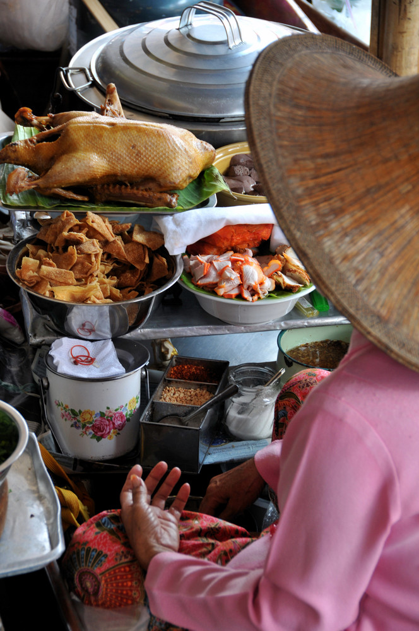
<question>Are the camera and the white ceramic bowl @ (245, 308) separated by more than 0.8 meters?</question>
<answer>Yes</answer>
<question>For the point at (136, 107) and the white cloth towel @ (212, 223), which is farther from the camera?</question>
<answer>The point at (136, 107) is the farther one.</answer>
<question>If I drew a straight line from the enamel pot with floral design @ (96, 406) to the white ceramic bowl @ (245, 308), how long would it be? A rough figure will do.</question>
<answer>Straight line: 0.3 meters.</answer>
